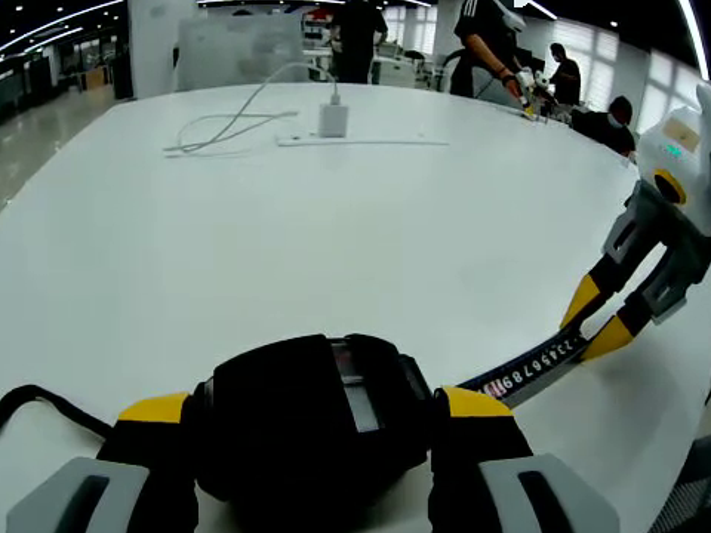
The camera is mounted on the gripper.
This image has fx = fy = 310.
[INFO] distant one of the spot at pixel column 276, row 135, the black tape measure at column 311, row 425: the spot at pixel column 276, row 135
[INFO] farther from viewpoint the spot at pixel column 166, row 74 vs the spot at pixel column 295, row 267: the spot at pixel column 166, row 74
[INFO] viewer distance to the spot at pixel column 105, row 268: 197 mm
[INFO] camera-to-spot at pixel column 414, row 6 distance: 4487 mm
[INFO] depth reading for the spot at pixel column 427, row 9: 4459 mm
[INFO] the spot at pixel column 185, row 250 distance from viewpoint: 228 mm
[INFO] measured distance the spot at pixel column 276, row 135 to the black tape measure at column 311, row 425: 472 mm
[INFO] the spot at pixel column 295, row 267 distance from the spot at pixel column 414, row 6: 6710 mm
